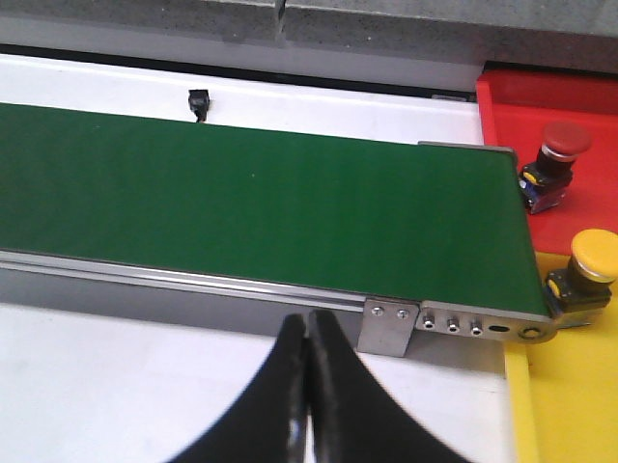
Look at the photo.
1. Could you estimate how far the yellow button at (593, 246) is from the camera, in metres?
About 0.307 metres.
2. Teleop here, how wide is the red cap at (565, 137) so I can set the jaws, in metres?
It measures about 0.036 metres.
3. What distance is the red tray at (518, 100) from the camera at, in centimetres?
Somewhere near 52.7 centimetres.
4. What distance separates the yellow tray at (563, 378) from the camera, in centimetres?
I'd estimate 32.7 centimetres.
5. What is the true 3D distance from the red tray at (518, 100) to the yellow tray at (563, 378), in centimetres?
Roughly 31.8 centimetres.
